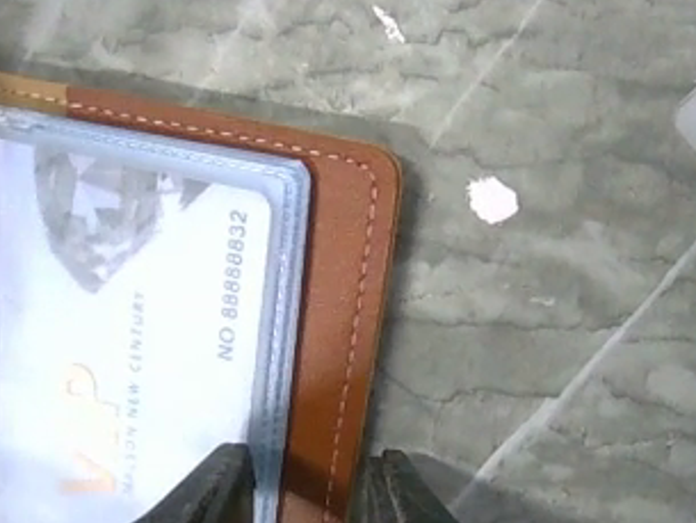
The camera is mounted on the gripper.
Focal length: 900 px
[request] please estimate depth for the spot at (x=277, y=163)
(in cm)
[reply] 13.8 cm.
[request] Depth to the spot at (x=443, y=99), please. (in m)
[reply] 0.136 m.
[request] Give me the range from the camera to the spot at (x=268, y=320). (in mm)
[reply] 141 mm.
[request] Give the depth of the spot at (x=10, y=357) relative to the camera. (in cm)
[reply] 15.8 cm.
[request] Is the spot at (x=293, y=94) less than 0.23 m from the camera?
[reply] Yes.
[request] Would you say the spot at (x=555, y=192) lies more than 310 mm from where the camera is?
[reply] No.
